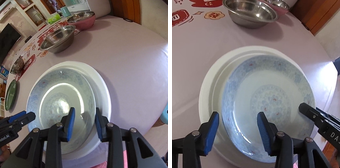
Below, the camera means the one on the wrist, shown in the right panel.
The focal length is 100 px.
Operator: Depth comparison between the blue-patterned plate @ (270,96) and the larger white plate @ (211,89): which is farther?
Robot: The blue-patterned plate.
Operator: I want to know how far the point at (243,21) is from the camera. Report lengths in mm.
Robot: Approximately 208 mm.
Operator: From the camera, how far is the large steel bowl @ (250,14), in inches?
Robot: Approximately 9.9 in.
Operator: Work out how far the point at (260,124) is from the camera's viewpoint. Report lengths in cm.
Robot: Approximately 10.6 cm.
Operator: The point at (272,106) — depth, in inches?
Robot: Approximately 6.6 in.
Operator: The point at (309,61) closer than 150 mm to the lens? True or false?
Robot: False.
